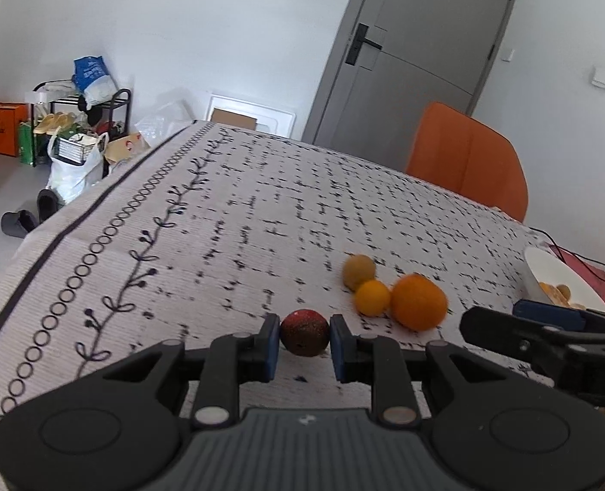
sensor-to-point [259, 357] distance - 9.6 centimetres
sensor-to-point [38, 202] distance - 116.0 centimetres
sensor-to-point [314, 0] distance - 125.7 centimetres
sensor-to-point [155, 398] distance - 6.3 centimetres
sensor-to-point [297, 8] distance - 128.3 centimetres
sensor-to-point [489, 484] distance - 3.5 centimetres
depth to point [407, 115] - 160.6 centimetres
